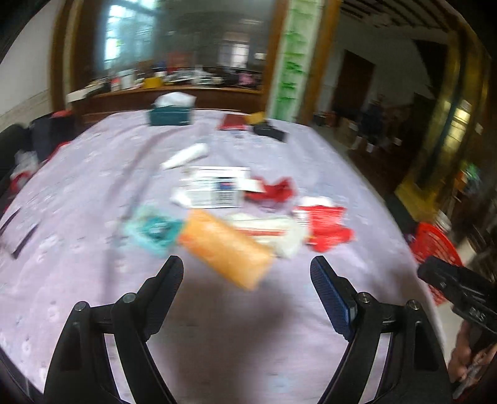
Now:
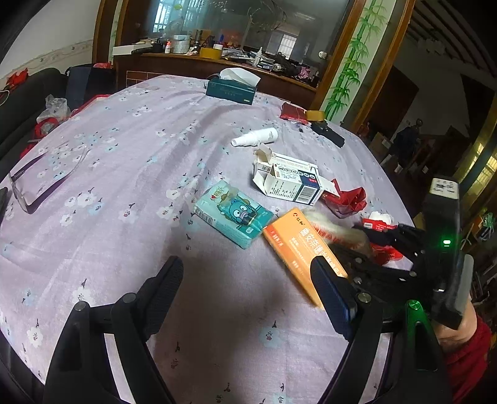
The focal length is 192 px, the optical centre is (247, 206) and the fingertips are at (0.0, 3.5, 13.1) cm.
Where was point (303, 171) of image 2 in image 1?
[223, 177]
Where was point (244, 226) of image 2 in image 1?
[161, 239]
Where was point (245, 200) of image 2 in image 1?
[165, 217]
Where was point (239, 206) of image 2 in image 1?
[157, 223]
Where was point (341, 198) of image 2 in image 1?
[267, 192]
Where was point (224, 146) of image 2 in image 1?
[157, 172]
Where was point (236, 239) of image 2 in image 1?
[155, 251]
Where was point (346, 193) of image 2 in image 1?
[272, 186]
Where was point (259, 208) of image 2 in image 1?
[176, 221]
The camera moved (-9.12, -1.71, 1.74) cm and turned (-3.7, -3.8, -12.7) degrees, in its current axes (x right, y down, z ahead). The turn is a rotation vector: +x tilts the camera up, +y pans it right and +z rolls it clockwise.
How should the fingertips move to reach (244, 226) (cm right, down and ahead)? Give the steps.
In image 1: (161, 239)
Lens distortion: too large to triangulate
Estimated depth ~ 19.7 cm
Right of the camera = (x - centre x) * depth / focal length = (244 - 247) * 19.7 / 192 = -0.3 cm
Down from the camera = (y - centre y) * depth / focal length = (226 - 206) * 19.7 / 192 = 2.1 cm
Offset = (right, down, depth) - fingertips = (-0.3, 2.1, 19.7) - (0.0, 3.5, 13.1) = (-0.3, -1.4, 6.6) cm
Between the fingers? no
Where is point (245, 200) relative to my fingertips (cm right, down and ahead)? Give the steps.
In image 1: (165, 217)
Lens distortion: too large to triangulate
Estimated depth ~ 22.3 cm
Right of the camera = (x - centre x) * depth / focal length = (245 - 247) * 22.3 / 192 = -0.2 cm
Down from the camera = (y - centre y) * depth / focal length = (200 - 206) * 22.3 / 192 = -0.7 cm
Offset = (right, down, depth) - fingertips = (-0.2, -0.7, 22.3) - (0.0, 3.5, 13.1) = (-0.2, -4.2, 9.2) cm
Between the fingers? no
